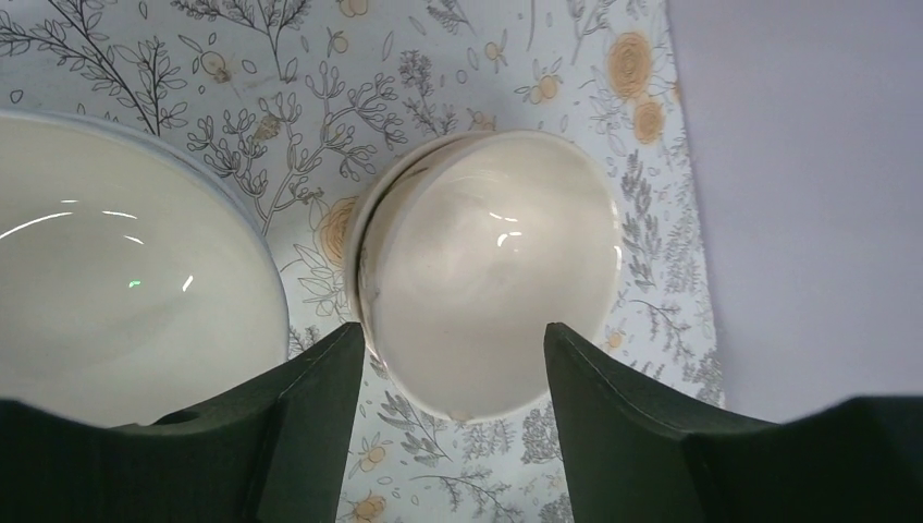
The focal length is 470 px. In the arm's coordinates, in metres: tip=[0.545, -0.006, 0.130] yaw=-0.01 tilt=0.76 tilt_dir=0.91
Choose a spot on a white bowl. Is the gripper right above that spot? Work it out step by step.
White bowl: at (491, 255)
Where the gripper would land: (352, 248)
Offset right in the image ~ 0.059 m
Offset up in the image ~ -0.002 m
Image right, in the arm's axes = (cos(yaw), sin(yaw)) = (cos(-0.01), sin(-0.01)) = (1.000, -0.010)
Image up, in the arm's axes = (-sin(yaw), cos(yaw)) = (0.010, 1.000)
Move = offset right * image right + offset up * image up = 0.059 * (1.000, -0.010) + (-0.002) * (0.010, 1.000) = (0.059, -0.003) m
New position = tip + move = (0.545, -0.006) + (0.059, -0.003) = (0.604, -0.009) m
Distance to move = sqrt(0.059**2 + (-0.003)**2) = 0.059 m
Lined up (within 0.02 m)? 0.059 >= 0.02, so no
